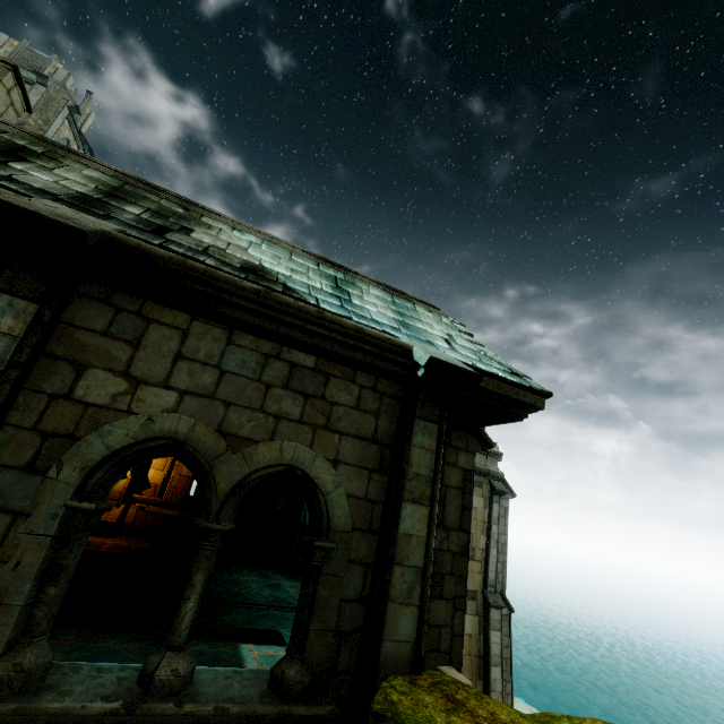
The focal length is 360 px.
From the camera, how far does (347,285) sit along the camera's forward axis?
18.0 ft

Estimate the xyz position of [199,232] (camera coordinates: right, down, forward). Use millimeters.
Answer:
(-2074, -1655, 4625)

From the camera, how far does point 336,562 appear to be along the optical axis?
11.4ft

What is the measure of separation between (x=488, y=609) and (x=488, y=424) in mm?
13793

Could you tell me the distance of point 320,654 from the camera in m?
3.22

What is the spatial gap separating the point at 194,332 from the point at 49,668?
2.74 metres

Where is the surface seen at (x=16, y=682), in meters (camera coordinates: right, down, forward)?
(-2.33, 2.16, 2.44)

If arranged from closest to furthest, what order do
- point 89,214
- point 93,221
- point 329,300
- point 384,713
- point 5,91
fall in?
point 384,713 → point 93,221 → point 89,214 → point 329,300 → point 5,91

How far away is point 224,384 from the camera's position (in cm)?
349

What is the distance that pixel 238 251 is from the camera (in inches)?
184

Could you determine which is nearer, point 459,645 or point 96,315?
point 96,315

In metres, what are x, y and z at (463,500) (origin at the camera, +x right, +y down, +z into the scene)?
(1.86, 2.54, 6.64)

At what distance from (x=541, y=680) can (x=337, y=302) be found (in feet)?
289

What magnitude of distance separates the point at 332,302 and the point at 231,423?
78.8 inches

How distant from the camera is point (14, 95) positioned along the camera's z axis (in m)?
5.10

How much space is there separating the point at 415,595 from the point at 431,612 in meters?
2.93

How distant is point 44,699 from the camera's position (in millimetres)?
2436

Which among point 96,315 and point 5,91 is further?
point 5,91

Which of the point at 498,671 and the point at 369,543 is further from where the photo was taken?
the point at 498,671

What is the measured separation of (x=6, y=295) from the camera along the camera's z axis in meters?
2.86

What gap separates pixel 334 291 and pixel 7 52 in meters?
39.4

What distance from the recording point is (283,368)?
3.76 m

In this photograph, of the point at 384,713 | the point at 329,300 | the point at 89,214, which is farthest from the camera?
the point at 329,300
